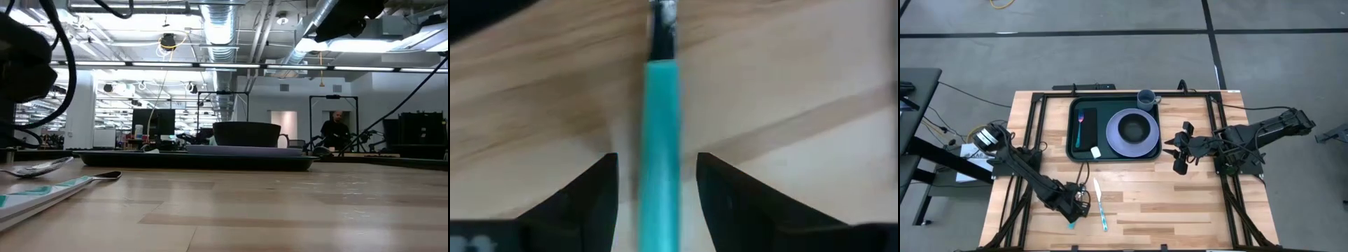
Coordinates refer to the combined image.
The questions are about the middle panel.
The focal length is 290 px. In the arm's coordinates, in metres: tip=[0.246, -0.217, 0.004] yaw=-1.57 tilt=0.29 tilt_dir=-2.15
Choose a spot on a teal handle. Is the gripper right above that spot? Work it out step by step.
Teal handle: pixel (659, 131)
Going straight down, the gripper lands at: (655, 155)
Gap right in the image ≈ 0.001 m
Gap up in the image ≈ 0.010 m
Image right, in the arm's axes = (cos(yaw), sin(yaw)) = (cos(-1.57), sin(-1.57)) = (0.001, -1.000)
Image up, in the arm's axes = (-sin(yaw), cos(yaw)) = (1.000, 0.001)
Move = gap right × image right + gap up × image up = 0.001 × (0.001, -1.000) + 0.010 × (1.000, 0.001) = (0.010, -0.001) m
New position = tip + move = (0.246, -0.217) + (0.010, -0.001) = (0.256, -0.218) m
Length of the move = √(0.010² + (-0.001)²) = 0.010 m
Lined up (within 0.02 m)? 0.010 < 0.02, so yes
